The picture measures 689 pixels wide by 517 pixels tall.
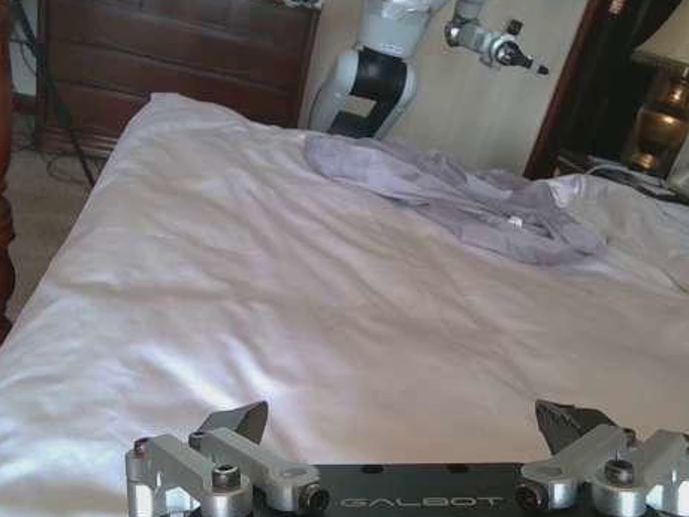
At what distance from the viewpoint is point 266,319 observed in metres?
0.602

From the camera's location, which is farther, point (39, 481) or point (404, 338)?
point (404, 338)

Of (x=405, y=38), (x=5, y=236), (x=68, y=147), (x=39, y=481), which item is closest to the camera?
(x=39, y=481)

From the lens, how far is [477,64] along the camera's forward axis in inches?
135.87

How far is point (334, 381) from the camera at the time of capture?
0.532 metres

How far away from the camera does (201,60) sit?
8.951 feet

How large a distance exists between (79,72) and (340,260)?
7.605 feet

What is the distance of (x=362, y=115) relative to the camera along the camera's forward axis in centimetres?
225.0

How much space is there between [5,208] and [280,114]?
6.527 feet

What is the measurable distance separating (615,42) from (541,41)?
40.8 cm

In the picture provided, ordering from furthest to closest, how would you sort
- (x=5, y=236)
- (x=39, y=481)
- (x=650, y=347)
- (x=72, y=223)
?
(x=72, y=223) > (x=5, y=236) > (x=650, y=347) > (x=39, y=481)

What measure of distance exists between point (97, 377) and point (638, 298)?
84.6 centimetres

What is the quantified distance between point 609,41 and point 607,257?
2.730 m

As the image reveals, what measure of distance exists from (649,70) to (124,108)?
2725 millimetres

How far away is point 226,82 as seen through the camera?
279.3 centimetres

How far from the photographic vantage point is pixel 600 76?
11.195 ft

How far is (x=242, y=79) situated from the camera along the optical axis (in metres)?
2.802

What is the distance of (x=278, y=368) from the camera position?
0.533 meters

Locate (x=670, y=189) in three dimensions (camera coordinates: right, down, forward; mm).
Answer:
(1225, -261, 2159)

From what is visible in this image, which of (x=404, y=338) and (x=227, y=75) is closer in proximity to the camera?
(x=404, y=338)

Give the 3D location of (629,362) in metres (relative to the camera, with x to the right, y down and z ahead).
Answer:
(0.366, 0.133, 0.733)

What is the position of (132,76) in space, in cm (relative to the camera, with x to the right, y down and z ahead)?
(-94.6, -81.0, 269.8)

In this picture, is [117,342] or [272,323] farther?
[272,323]
